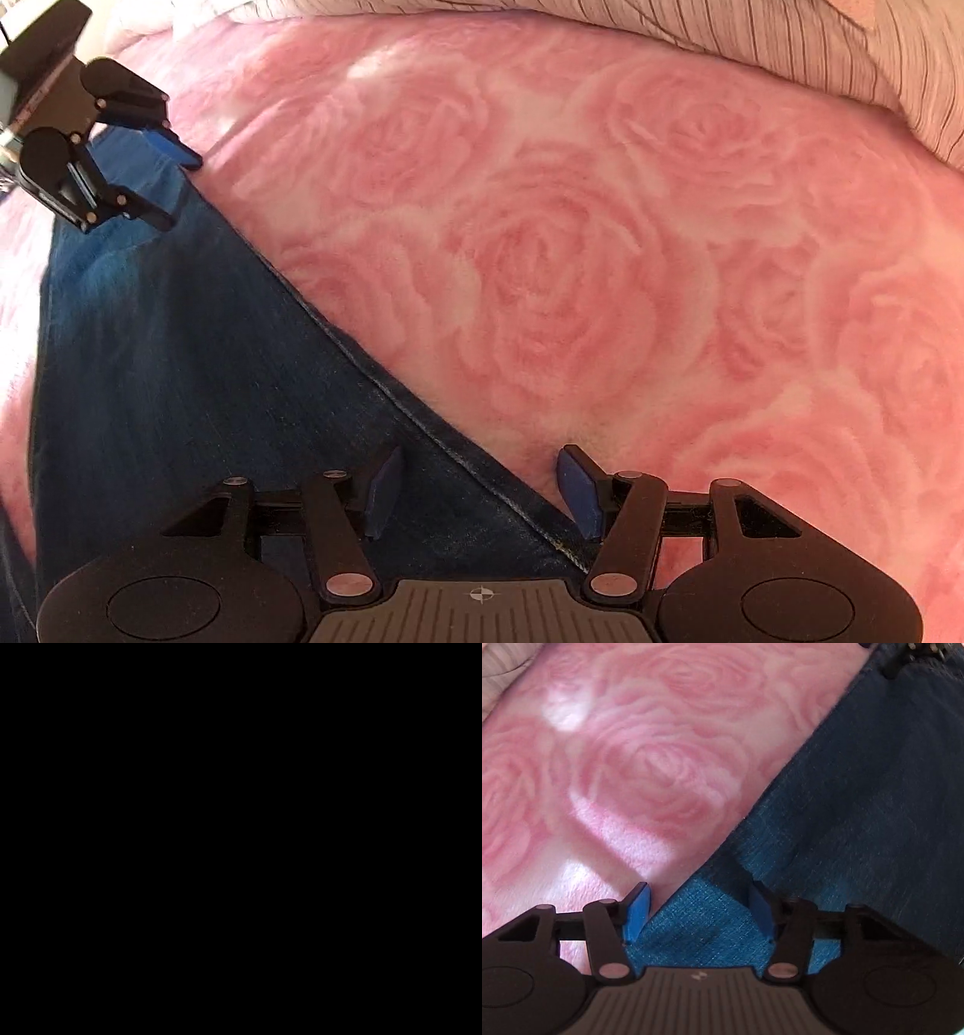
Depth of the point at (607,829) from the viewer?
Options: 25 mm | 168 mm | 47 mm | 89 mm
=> 168 mm
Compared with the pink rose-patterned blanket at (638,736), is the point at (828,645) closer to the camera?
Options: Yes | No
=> No
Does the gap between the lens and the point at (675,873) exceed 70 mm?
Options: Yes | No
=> Yes
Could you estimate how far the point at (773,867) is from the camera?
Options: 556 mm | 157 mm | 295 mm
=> 157 mm
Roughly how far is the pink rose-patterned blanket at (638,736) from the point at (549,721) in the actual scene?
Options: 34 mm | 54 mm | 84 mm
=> 84 mm
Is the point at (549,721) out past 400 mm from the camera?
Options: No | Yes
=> No
